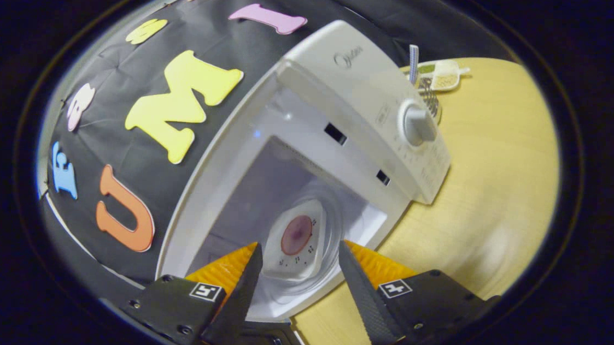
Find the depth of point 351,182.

158 mm.

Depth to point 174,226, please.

101 mm.

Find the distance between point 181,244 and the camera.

107 mm.

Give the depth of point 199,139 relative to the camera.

432 mm.

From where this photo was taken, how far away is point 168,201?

416 mm.

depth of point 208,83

406 mm.

